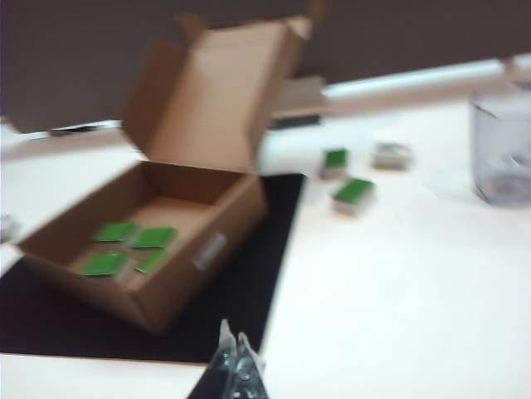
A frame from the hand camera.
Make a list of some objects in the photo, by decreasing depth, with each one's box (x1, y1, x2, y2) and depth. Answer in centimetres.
- open cardboard box: [19, 16, 312, 332]; 50.3 cm
- green small box: [324, 149, 348, 168]; 49.8 cm
- white small box: [371, 142, 412, 170]; 47.1 cm
- green small box: [92, 222, 136, 242]; 44.7 cm
- green small box: [334, 179, 374, 204]; 42.5 cm
- green small box: [130, 227, 177, 249]; 42.3 cm
- green small box: [78, 252, 127, 276]; 40.3 cm
- green small box: [135, 249, 168, 273]; 39.4 cm
- black mat: [0, 175, 304, 362]; 39.2 cm
- clear plastic container: [471, 82, 531, 206]; 34.0 cm

